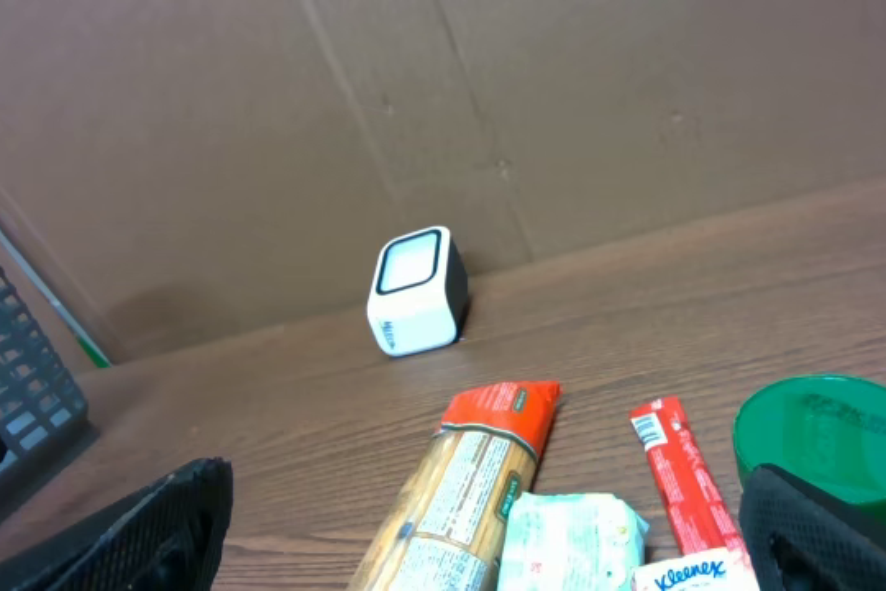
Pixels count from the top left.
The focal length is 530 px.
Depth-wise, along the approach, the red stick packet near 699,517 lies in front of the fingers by 0.124 metres.
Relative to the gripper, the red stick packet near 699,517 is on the right.
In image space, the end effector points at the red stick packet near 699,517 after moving down.
